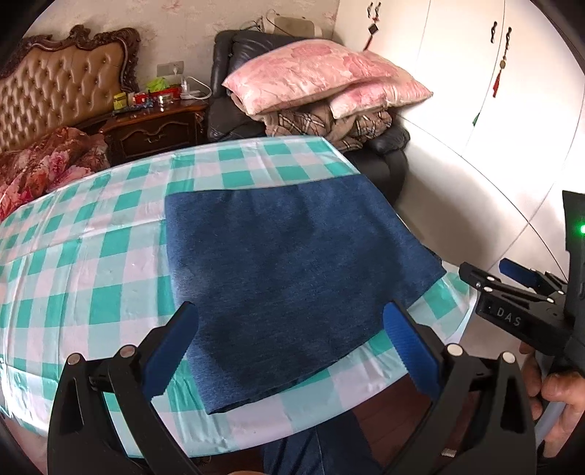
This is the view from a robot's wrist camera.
Where along the depth axis is the point at (177, 386), counting from the camera in centimeters? 17.1 cm
The point at (416, 65) to the point at (414, 257), how far in centimeters? 108.4 cm
What's the camera's distance to the point at (448, 145) in centimeters? 76.8 cm
Which of the point at (270, 299) and the point at (116, 199) is at the front, depth-wise? the point at (270, 299)
How far does the point at (416, 65) lie from the point of view of this shot in centimeters? 72.9 cm
From where this photo was taken, how far away is the point at (414, 257) in centimeters? 29.1 cm
